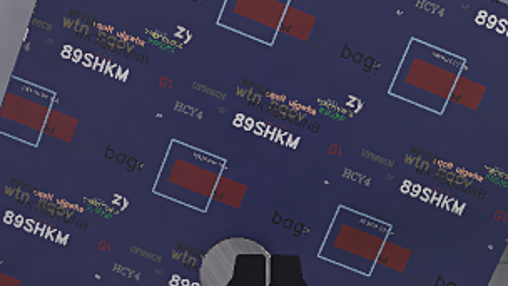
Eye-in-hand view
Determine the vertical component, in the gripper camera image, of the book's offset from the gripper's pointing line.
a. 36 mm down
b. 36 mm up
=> b
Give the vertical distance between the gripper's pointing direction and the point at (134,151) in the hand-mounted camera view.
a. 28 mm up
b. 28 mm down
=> a
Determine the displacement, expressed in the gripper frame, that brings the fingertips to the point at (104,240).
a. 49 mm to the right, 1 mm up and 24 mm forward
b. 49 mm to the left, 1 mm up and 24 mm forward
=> b
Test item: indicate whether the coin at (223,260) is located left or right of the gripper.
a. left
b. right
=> a
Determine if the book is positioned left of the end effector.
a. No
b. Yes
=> b
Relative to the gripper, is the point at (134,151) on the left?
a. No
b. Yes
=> b
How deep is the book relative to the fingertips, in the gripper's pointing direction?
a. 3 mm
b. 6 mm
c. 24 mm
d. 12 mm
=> c
